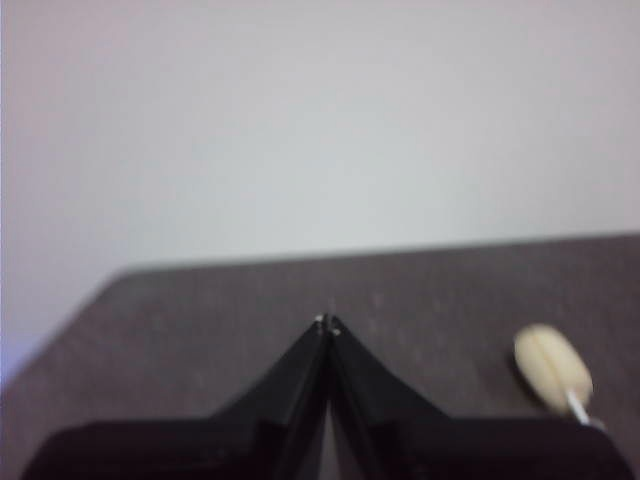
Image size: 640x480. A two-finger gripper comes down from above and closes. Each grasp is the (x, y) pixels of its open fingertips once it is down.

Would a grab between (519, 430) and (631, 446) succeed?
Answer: No

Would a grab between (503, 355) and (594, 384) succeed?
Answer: Yes

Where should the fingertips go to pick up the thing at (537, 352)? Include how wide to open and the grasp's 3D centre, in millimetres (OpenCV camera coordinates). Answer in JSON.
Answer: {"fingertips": [[509, 353], [597, 400]], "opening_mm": 90, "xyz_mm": [215, 130, 441]}

